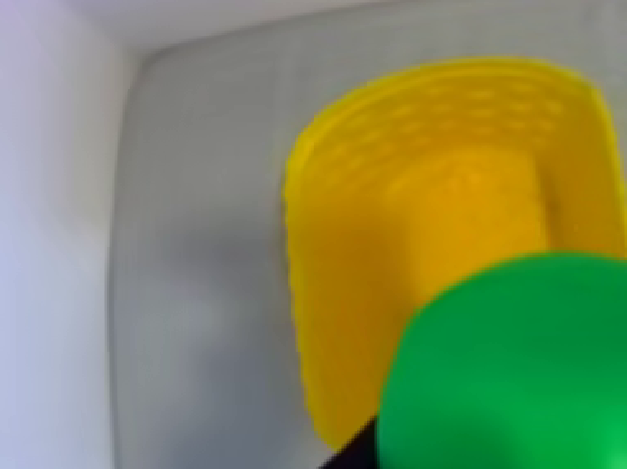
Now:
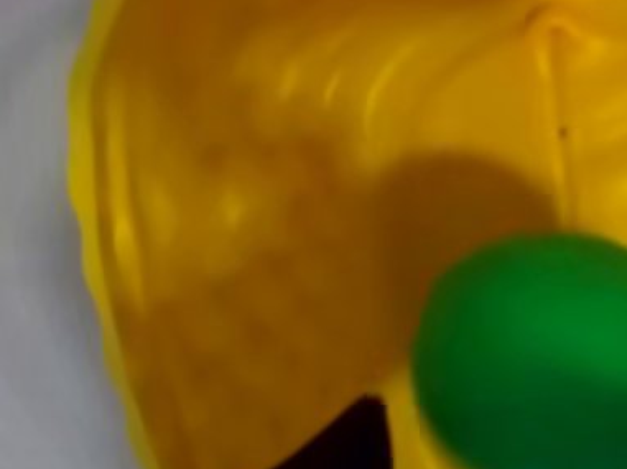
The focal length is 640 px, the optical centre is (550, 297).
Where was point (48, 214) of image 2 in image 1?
[218, 273]
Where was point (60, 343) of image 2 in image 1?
[213, 342]
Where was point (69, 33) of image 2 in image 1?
[239, 185]
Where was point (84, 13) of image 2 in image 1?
[247, 177]
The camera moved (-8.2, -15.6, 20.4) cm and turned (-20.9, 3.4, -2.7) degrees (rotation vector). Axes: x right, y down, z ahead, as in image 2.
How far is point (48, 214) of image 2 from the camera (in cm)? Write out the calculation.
Same point in image 1: (218, 273)
Lens distortion: too large to triangulate
Depth ≈ 19.4 cm
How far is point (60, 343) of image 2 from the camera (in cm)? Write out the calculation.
Same point in image 1: (213, 342)
Lens distortion: too large to triangulate
Depth ≈ 20.7 cm
